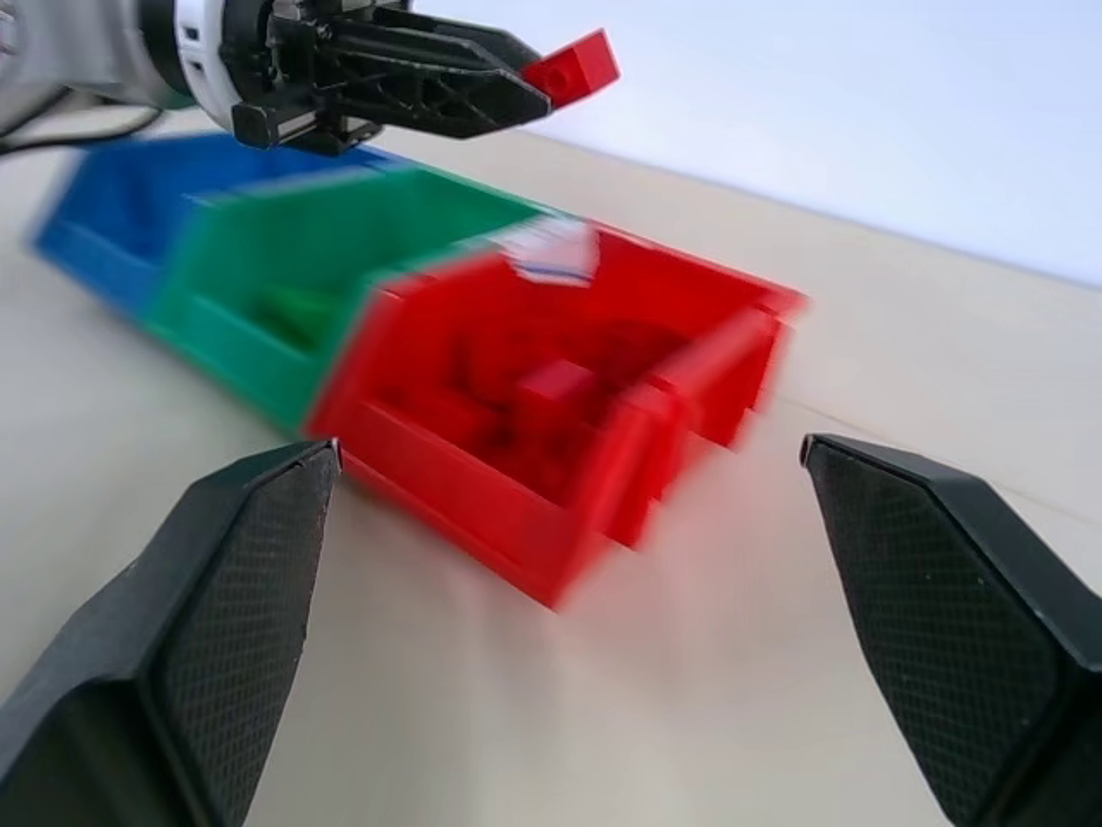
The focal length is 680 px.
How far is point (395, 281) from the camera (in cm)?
26.1
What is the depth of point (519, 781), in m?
0.18
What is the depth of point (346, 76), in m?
0.23
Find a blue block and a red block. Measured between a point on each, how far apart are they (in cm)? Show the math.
Blue block: pixel (124, 219), depth: about 38.5 cm
Red block: pixel (579, 69), depth: about 19.9 cm
Gap in the image plane: about 25.0 cm
Depth gap = 38.5 - 19.9 = 18.6 cm
Distance = sqrt(gap in the image plane^2 + depth gap^2) = sqrt(25.0^2 + 18.6^2) = 31.2 cm
